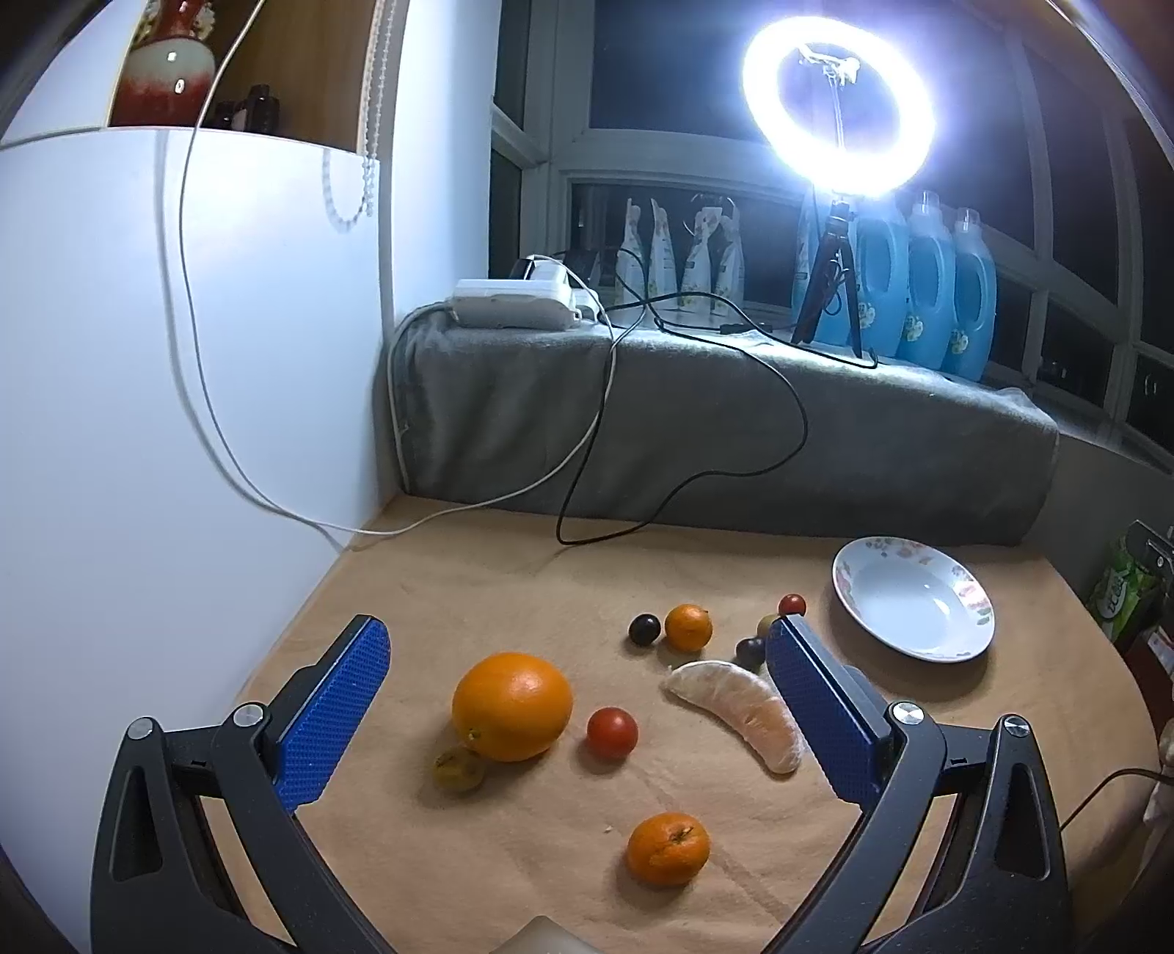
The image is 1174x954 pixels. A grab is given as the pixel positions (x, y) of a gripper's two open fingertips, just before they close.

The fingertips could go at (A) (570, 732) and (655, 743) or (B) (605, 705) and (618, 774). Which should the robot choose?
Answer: B

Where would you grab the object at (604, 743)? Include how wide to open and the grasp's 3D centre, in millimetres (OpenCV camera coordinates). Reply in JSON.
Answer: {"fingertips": [[608, 697], [618, 784]], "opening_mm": 65, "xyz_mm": [21, 151, 241]}

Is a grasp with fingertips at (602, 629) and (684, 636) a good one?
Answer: No

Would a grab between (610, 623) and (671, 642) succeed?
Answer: No

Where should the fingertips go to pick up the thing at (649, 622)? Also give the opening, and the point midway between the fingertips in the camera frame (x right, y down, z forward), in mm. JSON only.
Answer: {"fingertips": [[625, 659], [649, 608]], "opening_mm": 59, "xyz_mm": [45, 110, 325]}

